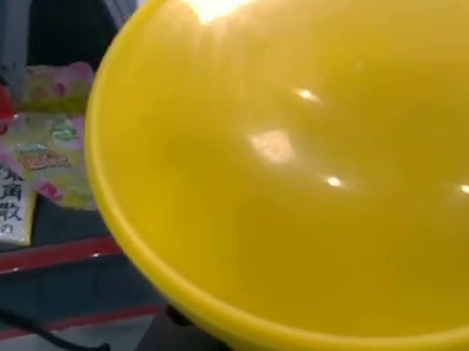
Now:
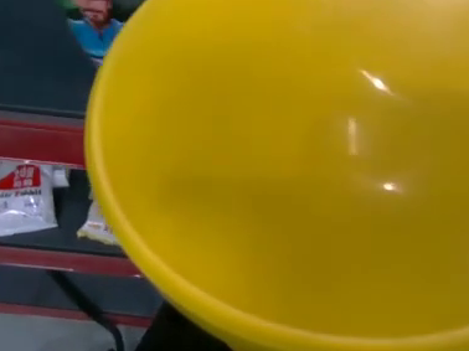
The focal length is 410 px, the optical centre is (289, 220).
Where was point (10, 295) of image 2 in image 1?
out of view
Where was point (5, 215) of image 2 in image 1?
out of view
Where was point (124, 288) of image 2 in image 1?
[45, 295]
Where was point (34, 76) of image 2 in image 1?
out of view
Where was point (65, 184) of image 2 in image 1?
out of view
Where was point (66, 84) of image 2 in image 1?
out of view
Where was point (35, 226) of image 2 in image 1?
out of view
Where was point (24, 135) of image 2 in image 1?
out of view
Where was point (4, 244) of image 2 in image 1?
out of view
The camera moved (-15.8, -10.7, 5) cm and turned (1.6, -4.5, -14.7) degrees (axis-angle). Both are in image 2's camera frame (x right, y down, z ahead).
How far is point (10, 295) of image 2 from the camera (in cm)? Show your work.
In image 1: out of view, so can't triangulate
Depth by eye ≈ 105.3 cm
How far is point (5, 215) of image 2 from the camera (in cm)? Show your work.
In image 1: out of view, so can't triangulate
Depth by eye ≈ 69.6 cm
